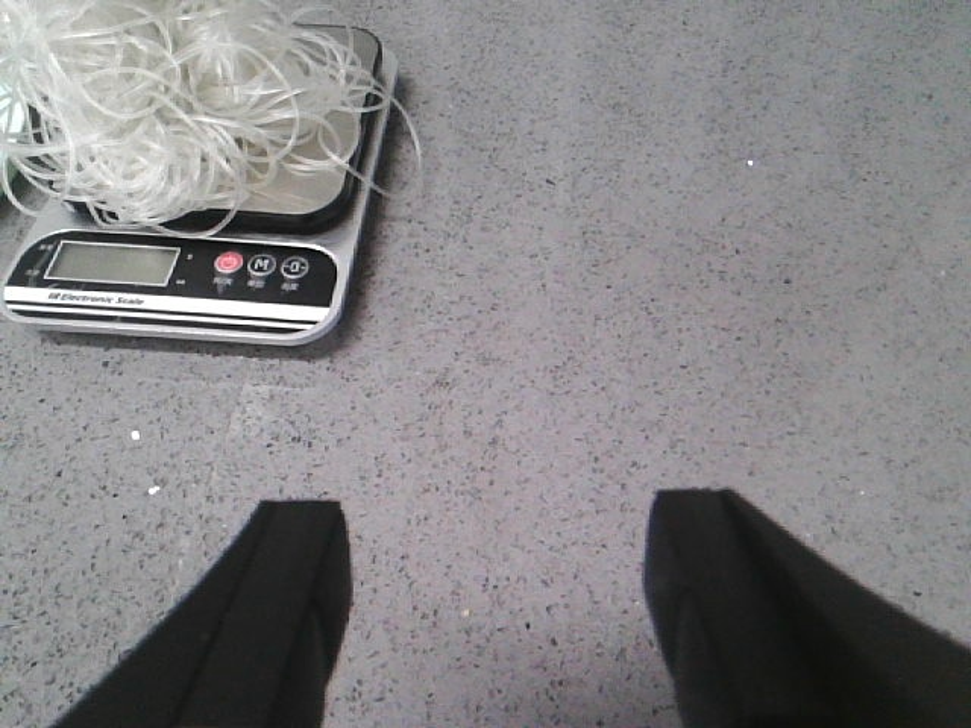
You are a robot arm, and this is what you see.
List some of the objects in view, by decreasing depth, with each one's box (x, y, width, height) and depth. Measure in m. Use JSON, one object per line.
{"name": "electronic kitchen scale", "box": [3, 29, 395, 317], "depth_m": 0.326}
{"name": "white plastic string bundle", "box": [0, 0, 404, 235], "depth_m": 0.307}

